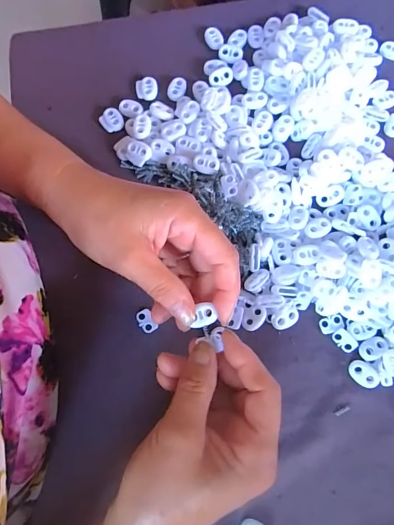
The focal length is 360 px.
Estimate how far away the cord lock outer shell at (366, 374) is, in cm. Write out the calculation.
Opposite edges: (351, 362), (377, 386)
True size ~ 2.7 cm
Size in the image = sqrt((377 - 351)**2 + (386 - 362)**2) = 35 px
Distance from the camera = focal length * true size / size in the image = 360 * 2.7 / 35 = 27.8 cm
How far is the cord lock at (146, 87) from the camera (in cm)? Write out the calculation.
Opposite edges: (146, 76), (146, 101)
True size ~ 2.3 cm
Size in the image = 101 - 76 = 25 px
Distance from the camera = focal length * true size / size in the image = 360 * 2.3 / 25 = 33.1 cm
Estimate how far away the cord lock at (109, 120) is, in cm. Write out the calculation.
Opposite edges: (104, 110), (120, 130)
True size ~ 2.4 cm
Size in the image = sqrt((120 - 104)**2 + (130 - 110)**2) = 26 px
Distance from the camera = focal length * true size / size in the image = 360 * 2.4 / 26 = 33.2 cm
